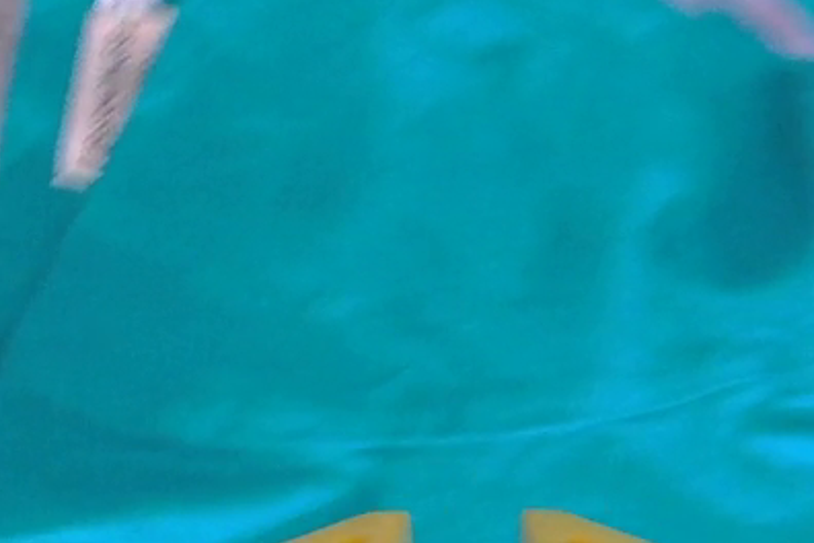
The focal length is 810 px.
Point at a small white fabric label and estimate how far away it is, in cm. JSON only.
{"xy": [126, 25], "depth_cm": 17.1}
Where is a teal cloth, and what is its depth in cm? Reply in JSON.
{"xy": [447, 239], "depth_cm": 18.0}
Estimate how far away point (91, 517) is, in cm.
15.6
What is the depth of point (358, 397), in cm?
17.2
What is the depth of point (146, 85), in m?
0.170
